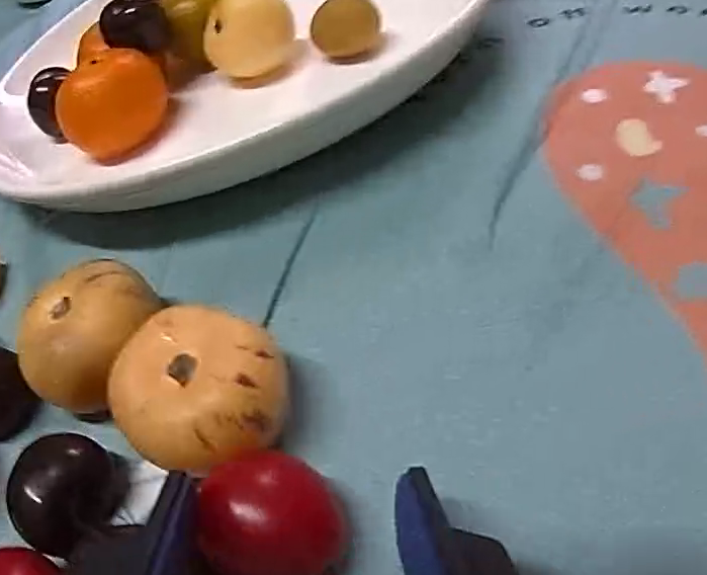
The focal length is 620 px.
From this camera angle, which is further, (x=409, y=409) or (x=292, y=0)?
(x=292, y=0)

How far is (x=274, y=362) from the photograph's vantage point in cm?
14.2

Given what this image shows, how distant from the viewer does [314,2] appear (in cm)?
29.1

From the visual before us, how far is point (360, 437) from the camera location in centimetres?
14.8

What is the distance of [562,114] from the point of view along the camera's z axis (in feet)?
0.659

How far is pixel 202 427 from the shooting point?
0.131 meters

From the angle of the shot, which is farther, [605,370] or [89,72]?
[89,72]

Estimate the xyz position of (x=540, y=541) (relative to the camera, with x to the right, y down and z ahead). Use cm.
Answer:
(4.2, 5.4, 12.3)

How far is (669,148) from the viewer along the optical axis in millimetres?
181

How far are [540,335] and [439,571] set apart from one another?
83 mm

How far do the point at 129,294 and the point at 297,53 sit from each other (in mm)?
147

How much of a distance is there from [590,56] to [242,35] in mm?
137

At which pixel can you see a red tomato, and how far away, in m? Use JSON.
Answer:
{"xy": [272, 521], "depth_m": 0.115}

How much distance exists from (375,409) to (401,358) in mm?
15

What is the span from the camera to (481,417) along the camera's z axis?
5.70 inches

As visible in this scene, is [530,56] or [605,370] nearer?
[605,370]

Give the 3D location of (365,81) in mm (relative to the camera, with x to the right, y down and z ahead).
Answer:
(4, -61, 176)

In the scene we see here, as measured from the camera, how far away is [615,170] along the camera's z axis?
18.1cm
